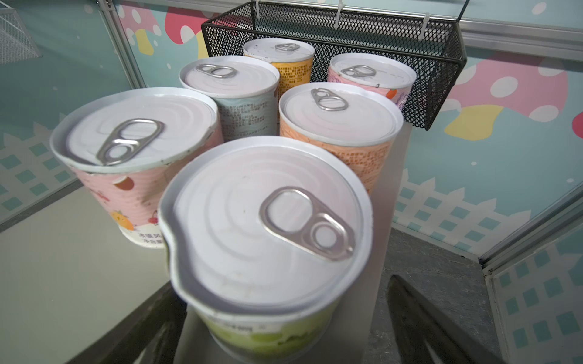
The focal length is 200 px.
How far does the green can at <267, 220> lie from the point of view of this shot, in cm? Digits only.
7.0
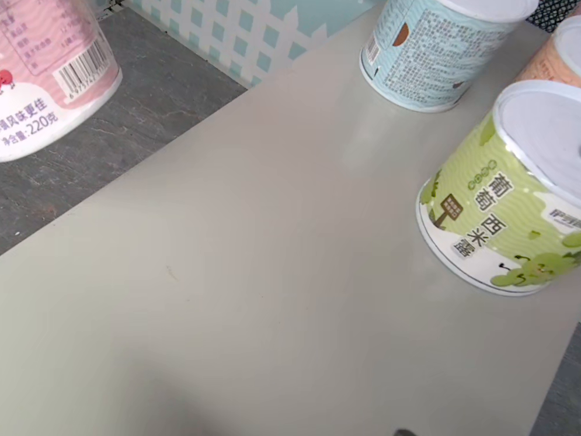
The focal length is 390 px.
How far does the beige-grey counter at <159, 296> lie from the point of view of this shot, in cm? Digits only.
16.8
